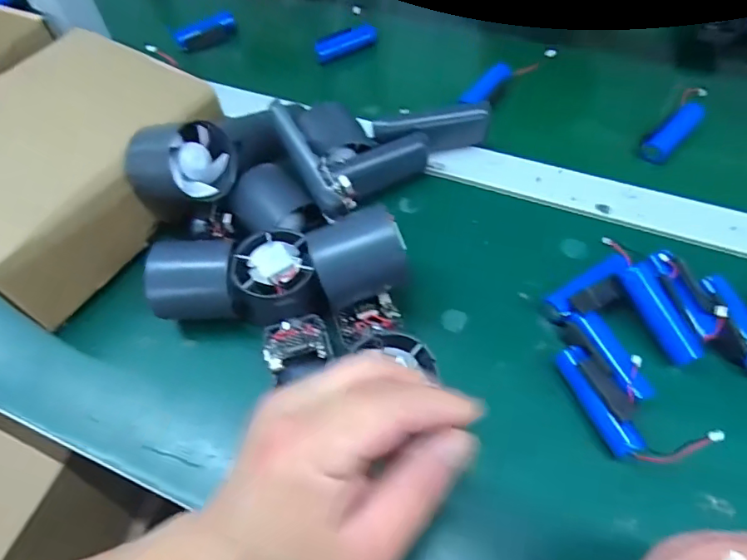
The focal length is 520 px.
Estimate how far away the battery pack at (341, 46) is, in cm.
54.3
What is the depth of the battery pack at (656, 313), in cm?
32.9
